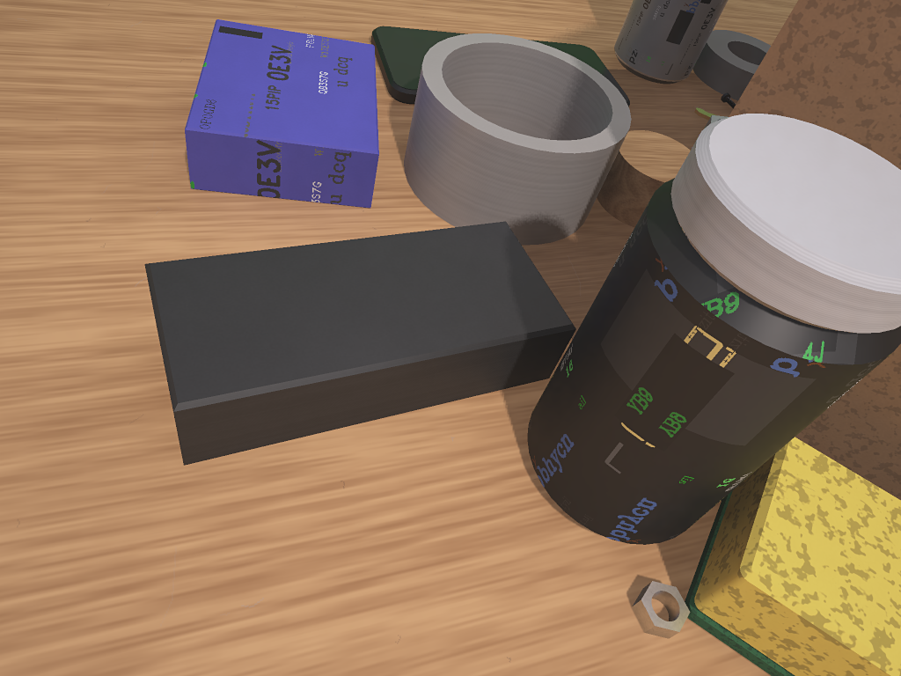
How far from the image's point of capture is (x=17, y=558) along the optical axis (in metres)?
0.165

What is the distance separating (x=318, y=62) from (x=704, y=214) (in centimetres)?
22.0

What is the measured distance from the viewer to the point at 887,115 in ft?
0.561

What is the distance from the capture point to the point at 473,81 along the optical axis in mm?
312

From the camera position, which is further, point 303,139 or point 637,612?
point 303,139

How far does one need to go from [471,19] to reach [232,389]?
341mm

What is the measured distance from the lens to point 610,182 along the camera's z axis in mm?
311

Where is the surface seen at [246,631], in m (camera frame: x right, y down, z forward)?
(-0.052, 0.074, 0.165)

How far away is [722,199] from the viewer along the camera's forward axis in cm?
12.6

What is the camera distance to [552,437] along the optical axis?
0.635 feet

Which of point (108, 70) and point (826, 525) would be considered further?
point (108, 70)

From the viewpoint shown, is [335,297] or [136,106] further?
[136,106]

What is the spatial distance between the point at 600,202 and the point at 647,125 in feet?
0.312

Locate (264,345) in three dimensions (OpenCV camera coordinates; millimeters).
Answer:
(-53, 2, 185)

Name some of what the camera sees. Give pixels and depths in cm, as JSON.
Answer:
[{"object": "block", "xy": [347, 333], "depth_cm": 19.4}]

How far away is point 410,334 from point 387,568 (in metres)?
0.068

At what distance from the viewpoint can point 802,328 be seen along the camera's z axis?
12.9 centimetres

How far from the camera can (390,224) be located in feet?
0.909
